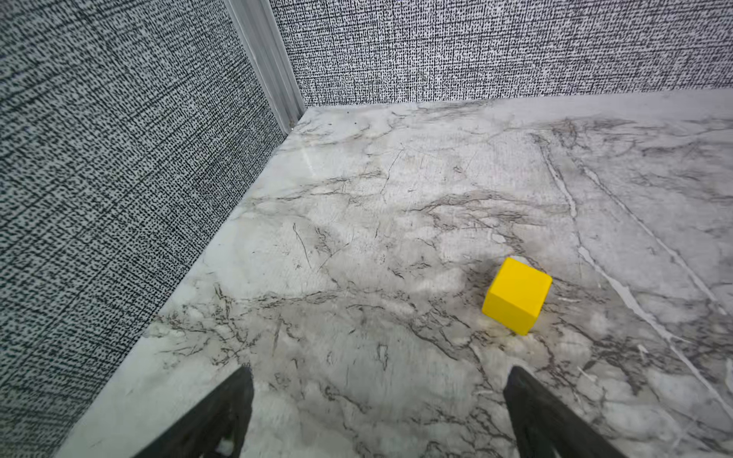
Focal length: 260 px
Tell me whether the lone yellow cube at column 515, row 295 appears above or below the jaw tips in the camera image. Above.
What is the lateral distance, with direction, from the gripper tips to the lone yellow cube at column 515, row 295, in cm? 8 cm to the right.
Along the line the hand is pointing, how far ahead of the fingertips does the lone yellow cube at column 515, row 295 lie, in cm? 6 cm.
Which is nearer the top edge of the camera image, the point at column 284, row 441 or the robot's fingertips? The robot's fingertips.
